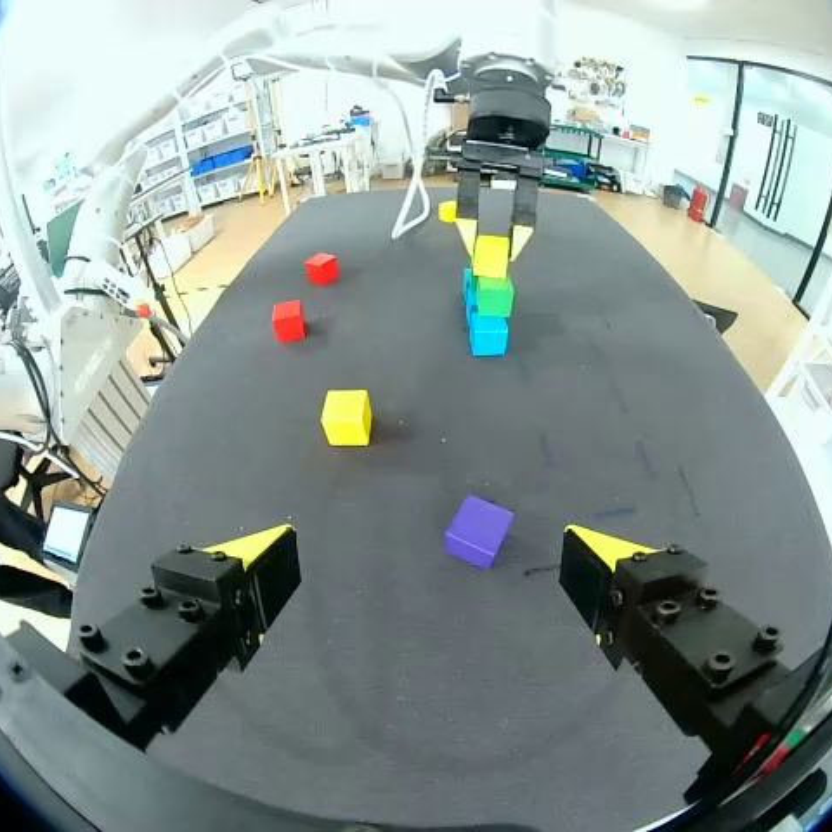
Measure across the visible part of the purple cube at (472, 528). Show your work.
Actual span ~ 3.1 cm
Endpoints: (453, 519), (503, 544)
Span in pixels = sqrt((503 - 453)**2 + (544 - 519)**2) = 56 px
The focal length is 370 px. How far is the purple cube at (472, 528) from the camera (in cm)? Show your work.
Distance from the camera = focal length * actual span / span in pixels = 370 * 3.1 / 56 = 20.5 cm
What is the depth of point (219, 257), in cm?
225.2
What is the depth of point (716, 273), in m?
2.17
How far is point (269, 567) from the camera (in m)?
0.08
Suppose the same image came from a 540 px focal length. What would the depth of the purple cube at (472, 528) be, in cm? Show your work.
Distance from the camera = focal length * actual span / span in pixels = 540 * 3.1 / 56 = 29.9 cm
